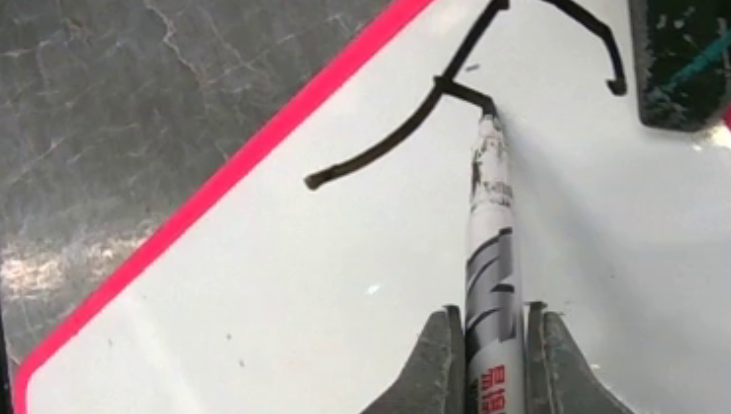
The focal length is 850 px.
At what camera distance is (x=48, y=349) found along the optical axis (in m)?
0.30

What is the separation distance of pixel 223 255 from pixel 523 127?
0.10 m

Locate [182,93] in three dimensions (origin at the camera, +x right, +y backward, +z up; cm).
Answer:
(-7.4, -37.6, 4.7)

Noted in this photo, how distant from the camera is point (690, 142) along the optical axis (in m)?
0.15

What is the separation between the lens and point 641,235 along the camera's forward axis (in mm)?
162

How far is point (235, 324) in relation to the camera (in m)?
0.24

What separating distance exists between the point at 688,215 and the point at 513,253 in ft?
0.12

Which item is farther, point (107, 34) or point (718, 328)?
point (107, 34)

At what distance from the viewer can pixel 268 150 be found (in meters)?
0.22

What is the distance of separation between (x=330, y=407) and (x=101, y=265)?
171 millimetres

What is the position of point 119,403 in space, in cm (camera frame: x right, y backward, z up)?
(-7.6, -28.4, -6.2)

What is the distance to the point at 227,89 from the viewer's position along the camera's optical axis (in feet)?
1.23

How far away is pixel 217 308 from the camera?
0.802 feet

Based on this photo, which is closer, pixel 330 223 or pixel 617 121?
pixel 617 121

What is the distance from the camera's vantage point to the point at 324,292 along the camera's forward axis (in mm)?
218

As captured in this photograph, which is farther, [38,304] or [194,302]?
[38,304]

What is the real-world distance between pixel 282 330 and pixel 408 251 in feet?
0.16

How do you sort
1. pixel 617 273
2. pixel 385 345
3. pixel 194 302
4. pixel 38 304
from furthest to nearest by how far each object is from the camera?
pixel 38 304
pixel 194 302
pixel 385 345
pixel 617 273

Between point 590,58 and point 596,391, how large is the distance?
0.277 ft

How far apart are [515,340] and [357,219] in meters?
0.09

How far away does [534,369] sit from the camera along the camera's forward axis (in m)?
0.11

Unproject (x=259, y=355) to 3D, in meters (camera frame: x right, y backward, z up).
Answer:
(-0.028, -0.238, -0.040)

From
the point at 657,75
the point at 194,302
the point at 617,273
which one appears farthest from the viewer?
the point at 194,302
